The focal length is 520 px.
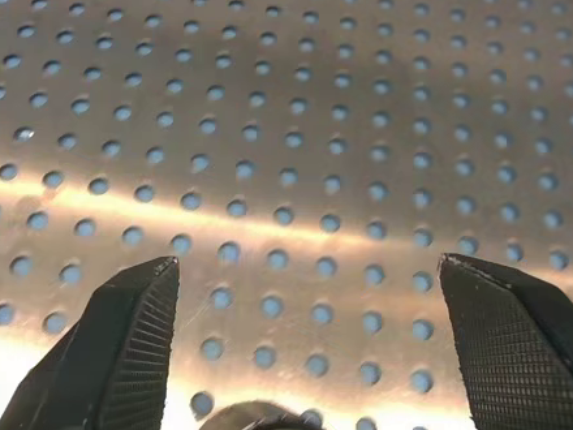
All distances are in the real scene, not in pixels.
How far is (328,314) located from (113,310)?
12.9 centimetres

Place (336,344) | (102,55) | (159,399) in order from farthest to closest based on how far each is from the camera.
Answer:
(102,55)
(336,344)
(159,399)

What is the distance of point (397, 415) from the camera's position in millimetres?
182

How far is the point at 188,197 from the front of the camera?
0.21m

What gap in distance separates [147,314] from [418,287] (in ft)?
0.48

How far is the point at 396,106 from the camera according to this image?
0.805ft

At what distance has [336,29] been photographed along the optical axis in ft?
0.86

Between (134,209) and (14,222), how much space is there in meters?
0.05

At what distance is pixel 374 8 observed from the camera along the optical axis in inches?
10.78

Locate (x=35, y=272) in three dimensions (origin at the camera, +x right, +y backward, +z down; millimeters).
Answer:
(-92, -183, 21)

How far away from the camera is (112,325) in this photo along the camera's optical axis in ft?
0.23

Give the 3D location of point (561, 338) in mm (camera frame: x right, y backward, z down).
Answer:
(37, -73, 17)

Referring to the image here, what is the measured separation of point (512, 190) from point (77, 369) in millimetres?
214

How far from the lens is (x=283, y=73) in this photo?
9.63 inches

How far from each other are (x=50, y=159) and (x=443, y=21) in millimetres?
208

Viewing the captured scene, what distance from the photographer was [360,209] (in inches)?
8.56

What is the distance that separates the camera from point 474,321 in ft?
0.30

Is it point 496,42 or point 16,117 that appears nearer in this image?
point 16,117

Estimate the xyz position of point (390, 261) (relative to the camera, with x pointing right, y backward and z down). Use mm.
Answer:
(41, -209, 18)

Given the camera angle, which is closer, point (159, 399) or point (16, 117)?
point (159, 399)

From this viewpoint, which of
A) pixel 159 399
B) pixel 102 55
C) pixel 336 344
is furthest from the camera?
pixel 102 55

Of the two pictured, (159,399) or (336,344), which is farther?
(336,344)

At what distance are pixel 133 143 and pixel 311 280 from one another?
0.09 metres
